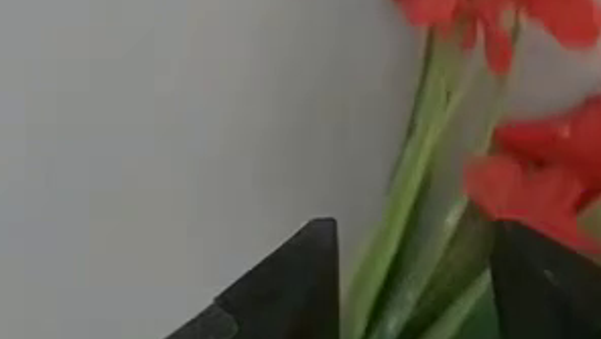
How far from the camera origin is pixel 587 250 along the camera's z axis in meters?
0.151

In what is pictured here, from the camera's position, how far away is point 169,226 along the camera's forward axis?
18.1 centimetres

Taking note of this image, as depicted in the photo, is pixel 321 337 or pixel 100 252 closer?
pixel 321 337

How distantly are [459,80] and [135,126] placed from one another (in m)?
0.090

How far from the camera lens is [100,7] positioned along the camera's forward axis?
0.642ft

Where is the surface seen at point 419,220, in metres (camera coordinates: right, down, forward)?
(0.031, 0.013, 0.168)

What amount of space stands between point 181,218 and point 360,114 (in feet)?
0.188

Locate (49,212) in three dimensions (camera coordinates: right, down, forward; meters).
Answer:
(-0.066, 0.011, 0.182)

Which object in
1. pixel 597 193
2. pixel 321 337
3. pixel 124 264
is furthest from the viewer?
pixel 124 264

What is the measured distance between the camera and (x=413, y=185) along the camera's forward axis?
0.165 meters

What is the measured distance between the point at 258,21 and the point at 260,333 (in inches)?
5.50

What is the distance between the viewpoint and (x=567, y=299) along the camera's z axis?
0.075 meters

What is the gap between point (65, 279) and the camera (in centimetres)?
17.8

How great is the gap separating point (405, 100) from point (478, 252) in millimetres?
51

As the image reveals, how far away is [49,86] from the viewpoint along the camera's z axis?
0.190m

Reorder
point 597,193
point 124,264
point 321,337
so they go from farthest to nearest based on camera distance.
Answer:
1. point 124,264
2. point 597,193
3. point 321,337

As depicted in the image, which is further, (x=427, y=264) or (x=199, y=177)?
(x=199, y=177)

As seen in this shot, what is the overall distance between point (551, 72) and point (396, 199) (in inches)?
2.69

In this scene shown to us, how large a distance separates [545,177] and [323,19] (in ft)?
0.265

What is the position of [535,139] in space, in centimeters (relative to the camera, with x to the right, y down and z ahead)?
(5.7, -0.7, 15.5)

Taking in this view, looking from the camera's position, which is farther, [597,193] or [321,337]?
[597,193]

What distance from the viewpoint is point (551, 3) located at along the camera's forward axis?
0.508 ft

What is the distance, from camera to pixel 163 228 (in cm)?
18.1
